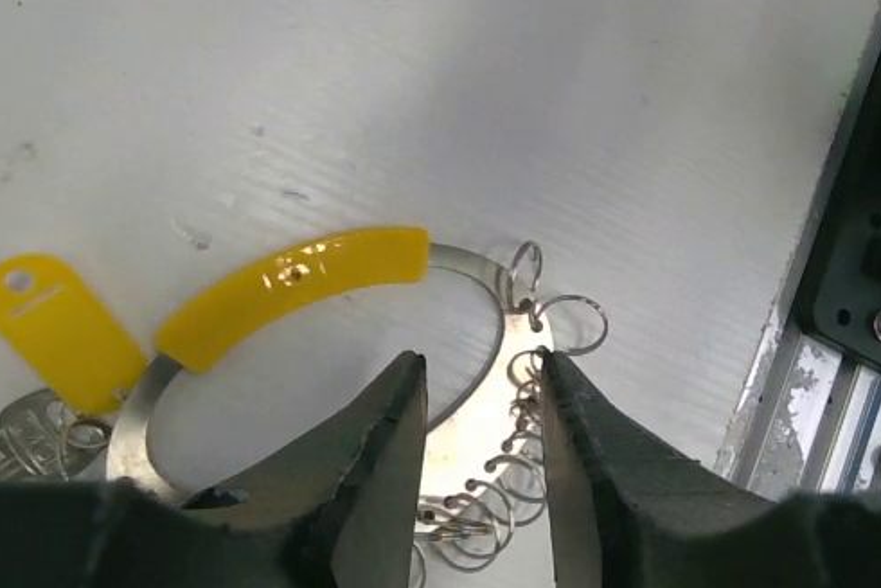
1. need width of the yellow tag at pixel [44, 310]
The width across the yellow tag at pixel [44, 310] works out to 2.3 centimeters.
